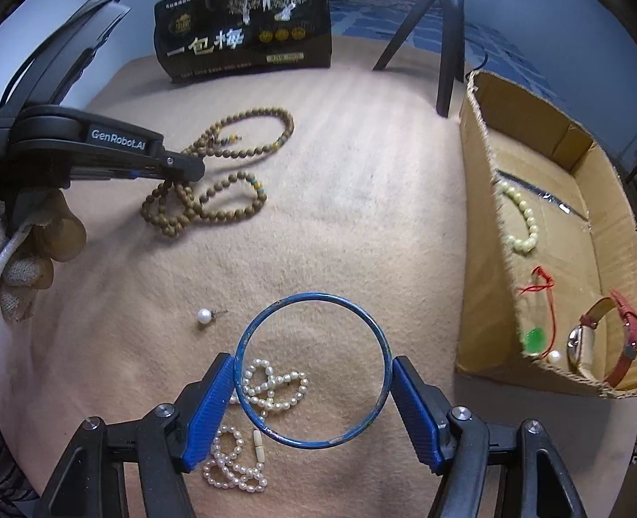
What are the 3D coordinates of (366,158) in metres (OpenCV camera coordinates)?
(0.038, -0.080, 0.201)

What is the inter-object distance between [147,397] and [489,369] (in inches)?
7.38

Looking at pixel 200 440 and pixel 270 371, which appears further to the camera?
pixel 270 371

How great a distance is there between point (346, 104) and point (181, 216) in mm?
189

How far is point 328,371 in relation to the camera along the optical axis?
132mm

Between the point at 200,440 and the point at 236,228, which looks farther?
the point at 236,228

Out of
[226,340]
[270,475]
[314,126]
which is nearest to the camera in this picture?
[270,475]

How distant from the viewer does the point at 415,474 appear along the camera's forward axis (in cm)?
10.4

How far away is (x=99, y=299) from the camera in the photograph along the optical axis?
0.156 metres

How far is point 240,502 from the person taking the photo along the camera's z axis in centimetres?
9.8

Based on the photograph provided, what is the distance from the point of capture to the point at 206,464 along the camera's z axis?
10.7 centimetres

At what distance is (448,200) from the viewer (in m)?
0.180

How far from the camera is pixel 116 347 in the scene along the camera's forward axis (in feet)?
0.457

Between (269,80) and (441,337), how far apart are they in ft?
1.077

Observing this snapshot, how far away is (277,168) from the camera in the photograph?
0.654ft

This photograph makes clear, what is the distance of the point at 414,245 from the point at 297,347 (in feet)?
0.308

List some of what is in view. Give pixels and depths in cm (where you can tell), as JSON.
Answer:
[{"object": "pearl strand", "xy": [273, 385]}, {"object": "cardboard box", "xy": [480, 226], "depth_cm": 13.2}, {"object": "blue bangle", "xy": [312, 369]}]

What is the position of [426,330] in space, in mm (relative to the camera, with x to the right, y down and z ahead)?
(61, 39, 139)
